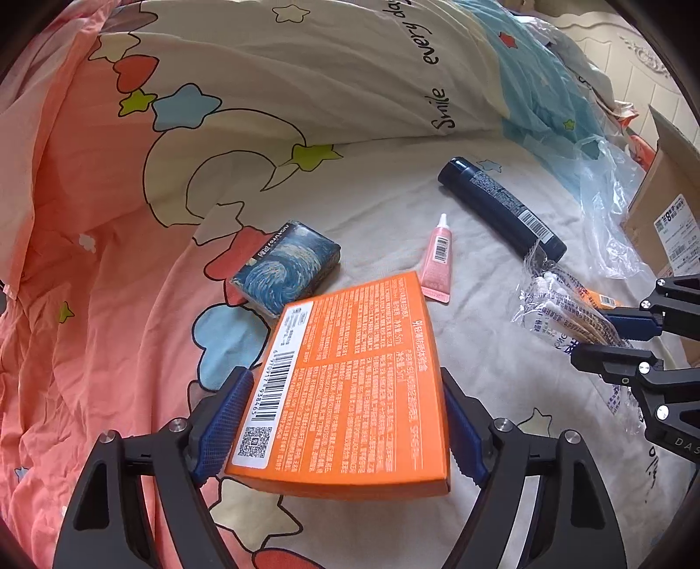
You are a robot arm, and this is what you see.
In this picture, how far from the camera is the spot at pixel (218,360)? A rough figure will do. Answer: 16 centimetres
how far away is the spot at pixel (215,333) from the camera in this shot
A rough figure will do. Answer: 17 centimetres
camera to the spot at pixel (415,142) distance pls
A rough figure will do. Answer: 28 centimetres
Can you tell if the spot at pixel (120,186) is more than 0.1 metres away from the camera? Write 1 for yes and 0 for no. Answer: 1
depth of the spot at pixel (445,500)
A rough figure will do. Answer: 11 centimetres
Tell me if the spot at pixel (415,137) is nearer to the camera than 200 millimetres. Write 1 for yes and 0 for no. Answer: 0
